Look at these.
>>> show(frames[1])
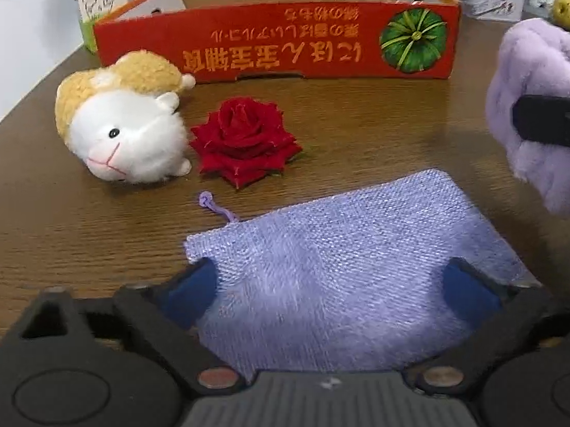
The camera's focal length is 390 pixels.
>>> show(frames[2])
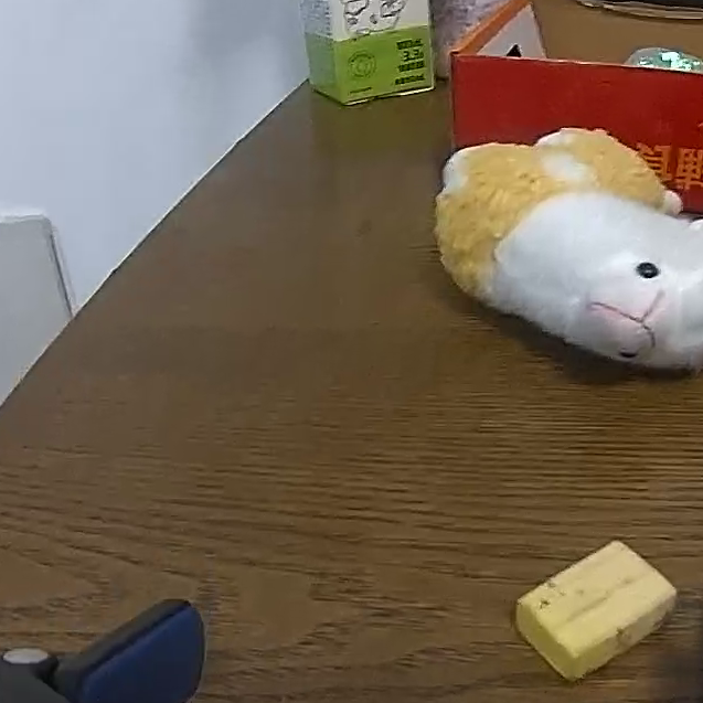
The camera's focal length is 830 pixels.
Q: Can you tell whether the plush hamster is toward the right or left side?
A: right
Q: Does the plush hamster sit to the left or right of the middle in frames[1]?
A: left
